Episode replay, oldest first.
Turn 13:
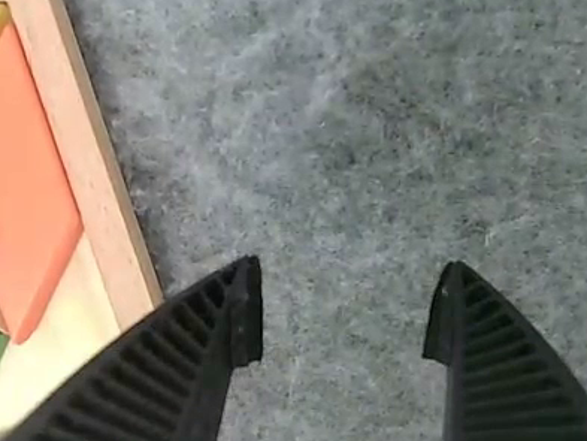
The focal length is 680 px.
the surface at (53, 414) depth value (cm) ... 8.8
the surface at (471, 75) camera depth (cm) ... 16.5
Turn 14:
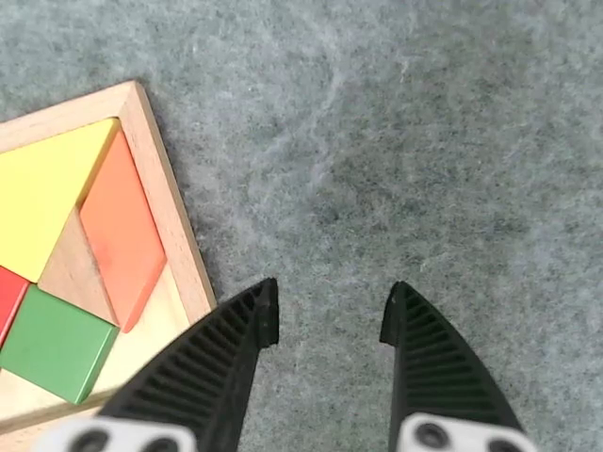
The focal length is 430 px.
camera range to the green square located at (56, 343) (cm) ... 17.3
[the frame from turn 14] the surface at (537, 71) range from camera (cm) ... 16.3
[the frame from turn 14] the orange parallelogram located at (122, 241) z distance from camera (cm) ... 16.7
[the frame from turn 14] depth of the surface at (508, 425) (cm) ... 7.9
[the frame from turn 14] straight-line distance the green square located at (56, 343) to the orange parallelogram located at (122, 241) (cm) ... 5.1
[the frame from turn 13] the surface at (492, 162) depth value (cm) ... 16.8
